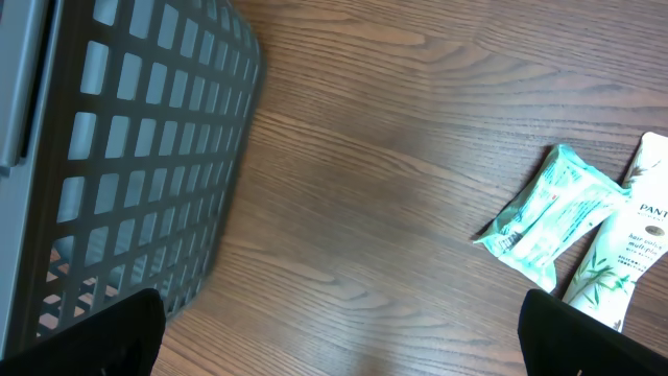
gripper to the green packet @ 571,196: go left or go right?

right

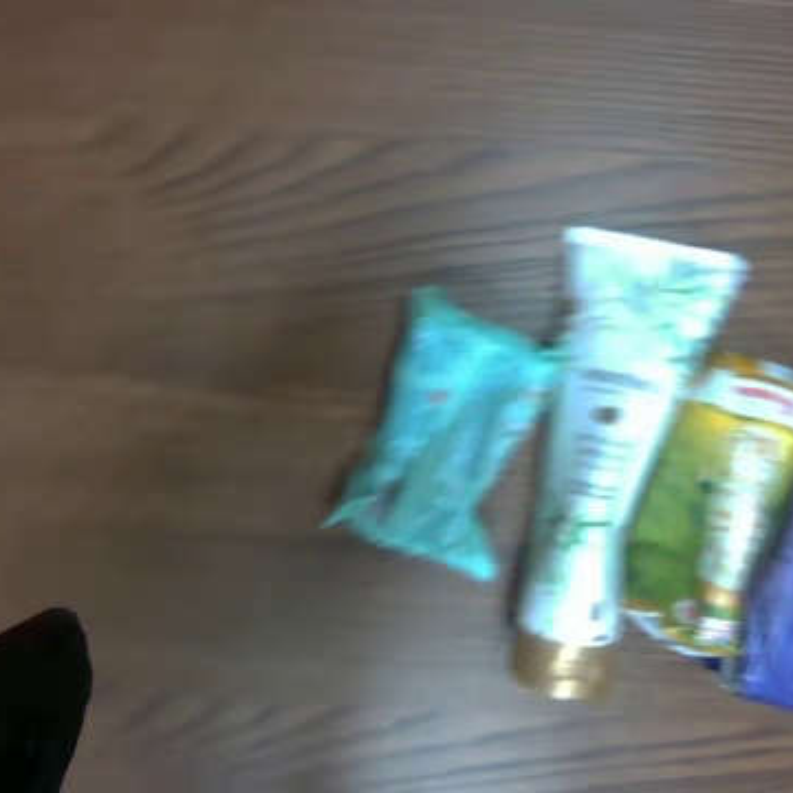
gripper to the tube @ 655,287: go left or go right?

right

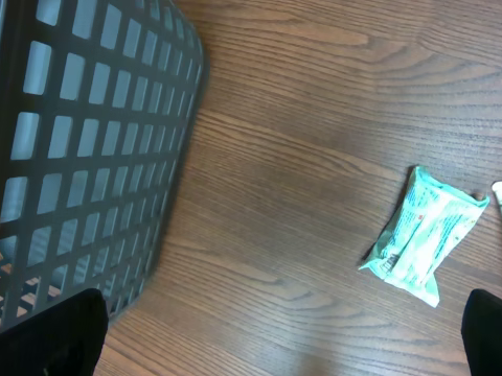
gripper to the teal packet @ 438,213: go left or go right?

right

